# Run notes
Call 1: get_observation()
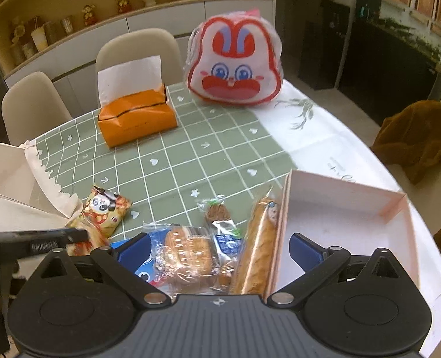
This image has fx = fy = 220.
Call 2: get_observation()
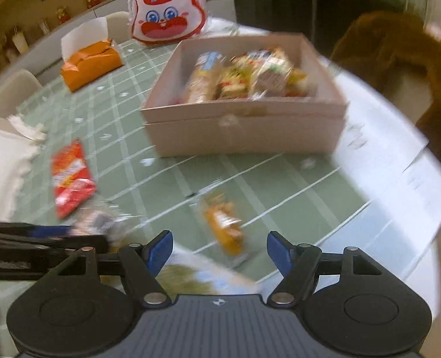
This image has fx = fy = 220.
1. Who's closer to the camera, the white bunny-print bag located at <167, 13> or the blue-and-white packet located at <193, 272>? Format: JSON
{"result": "blue-and-white packet"}
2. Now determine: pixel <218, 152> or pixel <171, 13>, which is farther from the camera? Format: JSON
{"result": "pixel <171, 13>"}
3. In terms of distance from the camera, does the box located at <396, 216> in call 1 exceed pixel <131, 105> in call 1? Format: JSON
{"result": false}
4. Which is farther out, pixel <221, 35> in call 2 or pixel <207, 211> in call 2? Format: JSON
{"result": "pixel <221, 35> in call 2"}
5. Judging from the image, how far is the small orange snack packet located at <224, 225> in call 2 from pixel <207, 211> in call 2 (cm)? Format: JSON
{"result_cm": 2.8}
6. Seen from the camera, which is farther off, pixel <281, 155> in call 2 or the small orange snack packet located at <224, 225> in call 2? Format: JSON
{"result": "pixel <281, 155> in call 2"}
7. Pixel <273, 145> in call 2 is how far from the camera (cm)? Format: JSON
{"result_cm": 21.6}
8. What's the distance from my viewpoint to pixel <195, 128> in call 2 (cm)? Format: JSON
{"result_cm": 20.5}
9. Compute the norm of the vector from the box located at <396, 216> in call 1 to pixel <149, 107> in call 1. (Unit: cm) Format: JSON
{"result_cm": 48.4}
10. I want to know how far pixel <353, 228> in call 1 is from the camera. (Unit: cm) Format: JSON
{"result_cm": 27.9}
